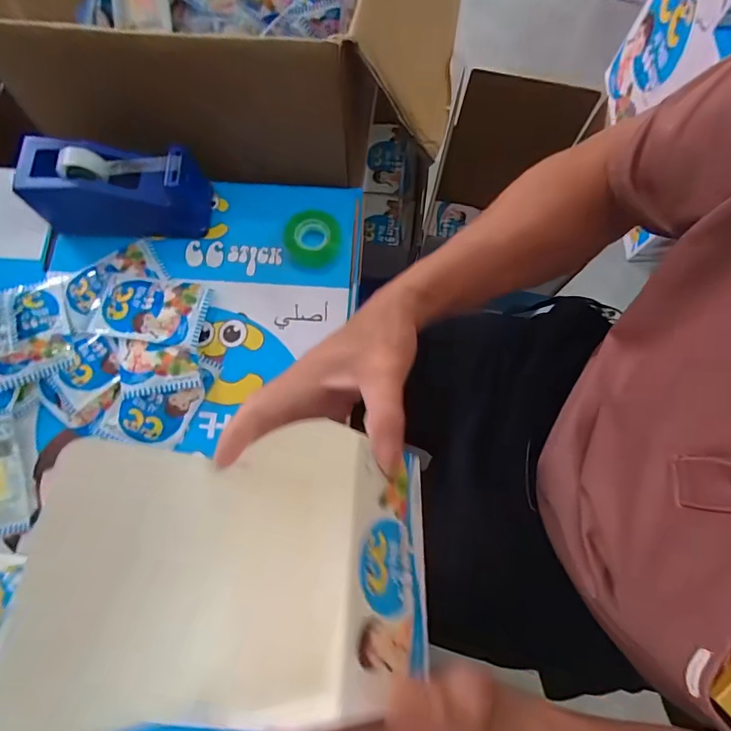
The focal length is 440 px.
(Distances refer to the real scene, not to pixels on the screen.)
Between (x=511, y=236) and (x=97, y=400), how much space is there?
0.38m

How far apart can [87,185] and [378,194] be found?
45.6 centimetres

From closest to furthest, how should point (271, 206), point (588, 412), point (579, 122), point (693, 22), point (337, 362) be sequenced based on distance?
point (337, 362) < point (588, 412) < point (271, 206) < point (579, 122) < point (693, 22)

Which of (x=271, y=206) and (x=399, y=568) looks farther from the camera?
(x=271, y=206)

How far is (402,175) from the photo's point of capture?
0.73m

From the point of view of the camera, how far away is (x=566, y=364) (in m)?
0.46

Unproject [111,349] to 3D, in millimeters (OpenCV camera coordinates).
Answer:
(-231, -15, 398)

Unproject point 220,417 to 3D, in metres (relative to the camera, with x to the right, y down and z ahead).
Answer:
(-0.130, 0.046, 0.394)

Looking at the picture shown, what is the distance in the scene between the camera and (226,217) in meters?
0.45

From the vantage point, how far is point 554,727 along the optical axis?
272mm

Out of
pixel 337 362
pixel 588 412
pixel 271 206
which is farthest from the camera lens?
pixel 271 206

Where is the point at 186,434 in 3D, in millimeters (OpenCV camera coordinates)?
(-158, 61, 387)

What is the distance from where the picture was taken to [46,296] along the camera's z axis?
1.359ft

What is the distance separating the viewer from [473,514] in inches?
18.81

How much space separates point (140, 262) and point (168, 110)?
14.7 centimetres

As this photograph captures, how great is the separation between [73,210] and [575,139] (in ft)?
2.48

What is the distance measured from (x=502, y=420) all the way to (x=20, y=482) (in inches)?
18.18

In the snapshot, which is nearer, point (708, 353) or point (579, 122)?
point (708, 353)

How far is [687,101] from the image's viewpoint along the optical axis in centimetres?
27.5

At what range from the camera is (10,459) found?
1.213ft

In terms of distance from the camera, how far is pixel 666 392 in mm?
255

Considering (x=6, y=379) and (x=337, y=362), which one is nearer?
(x=337, y=362)

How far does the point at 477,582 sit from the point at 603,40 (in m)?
1.70
